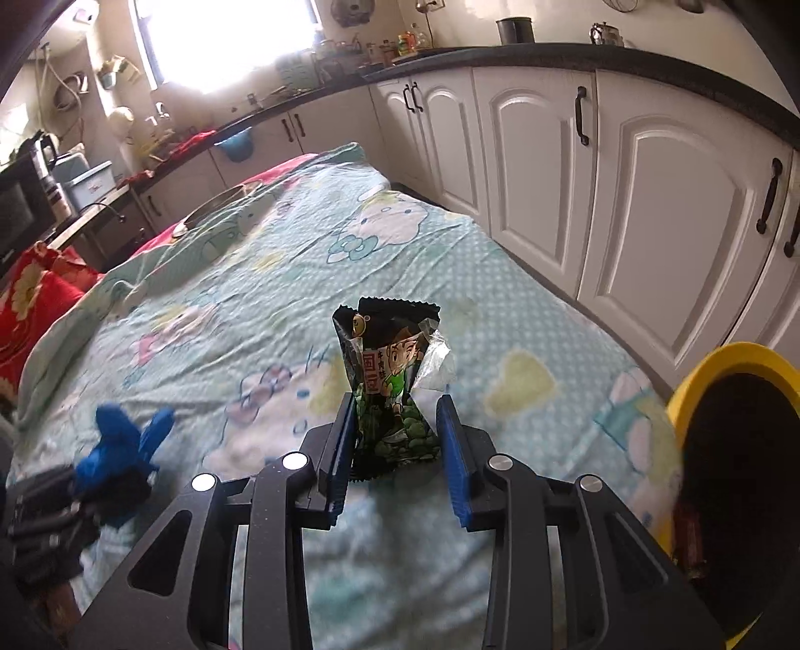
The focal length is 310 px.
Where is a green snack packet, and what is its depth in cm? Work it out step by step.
Pixel: (384, 339)
Edges: (384, 299), (402, 464)
Size in pixels = sqrt((402 - 384)**2 + (464 - 299)**2) = 166 px
Physical size ~ 6.7 cm
Distance from the camera = focal length * physical size / size in pixels = 310 * 6.7 / 166 = 12.5 cm
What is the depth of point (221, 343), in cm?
19.7
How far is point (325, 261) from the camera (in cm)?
23.5
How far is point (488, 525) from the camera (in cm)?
6.4
